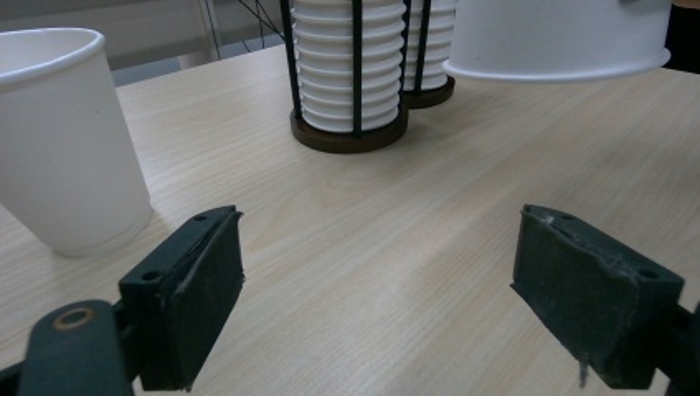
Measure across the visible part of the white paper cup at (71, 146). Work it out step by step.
Physical size: about 13.0 cm
Edge pixels: (64, 28), (79, 257)
Size in the image = sqrt((79 - 64)^2 + (257 - 28)^2) = 229 px
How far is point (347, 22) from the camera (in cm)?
23.8
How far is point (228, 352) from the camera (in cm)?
16.0
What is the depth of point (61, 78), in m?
0.155
